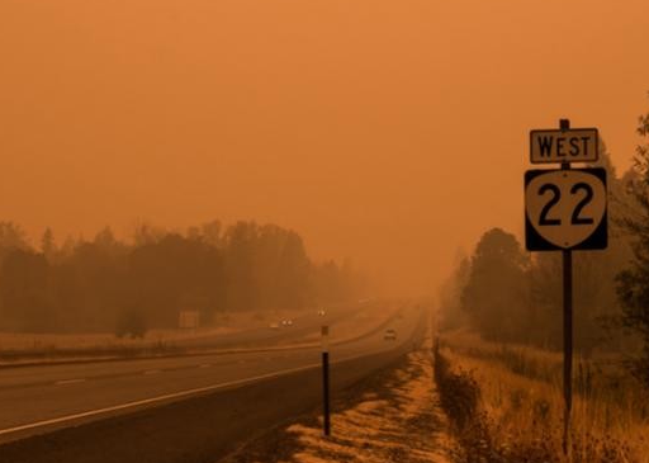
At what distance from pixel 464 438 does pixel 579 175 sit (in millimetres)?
3940

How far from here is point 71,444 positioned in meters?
12.4

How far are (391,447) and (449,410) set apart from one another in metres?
4.49

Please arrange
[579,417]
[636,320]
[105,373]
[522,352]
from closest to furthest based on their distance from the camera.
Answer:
[579,417], [636,320], [105,373], [522,352]

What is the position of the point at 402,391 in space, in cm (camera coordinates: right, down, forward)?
(191, 391, 2332)

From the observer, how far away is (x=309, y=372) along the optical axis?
31.5 m

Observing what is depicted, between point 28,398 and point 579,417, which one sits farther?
point 28,398

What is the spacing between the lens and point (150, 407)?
58.1 feet

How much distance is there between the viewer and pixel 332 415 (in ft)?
53.3

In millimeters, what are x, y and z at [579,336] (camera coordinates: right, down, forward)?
(18095, 7454, 67138)

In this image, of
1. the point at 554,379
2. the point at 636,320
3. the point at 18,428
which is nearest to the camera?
the point at 18,428

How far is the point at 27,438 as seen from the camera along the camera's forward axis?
1293 centimetres

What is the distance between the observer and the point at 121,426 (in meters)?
14.5

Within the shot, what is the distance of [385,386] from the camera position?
24599 mm

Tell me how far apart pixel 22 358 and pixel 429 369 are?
59.1 ft

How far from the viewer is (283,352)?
2280 inches

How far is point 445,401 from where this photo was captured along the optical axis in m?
19.0

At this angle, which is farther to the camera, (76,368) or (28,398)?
(76,368)

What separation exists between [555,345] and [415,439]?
190 ft

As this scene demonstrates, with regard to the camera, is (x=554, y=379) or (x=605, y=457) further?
(x=554, y=379)

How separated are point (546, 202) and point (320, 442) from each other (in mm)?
4800

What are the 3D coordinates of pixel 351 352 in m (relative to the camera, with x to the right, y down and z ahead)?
(1.83, 8.03, 63.71)

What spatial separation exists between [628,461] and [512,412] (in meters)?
5.79
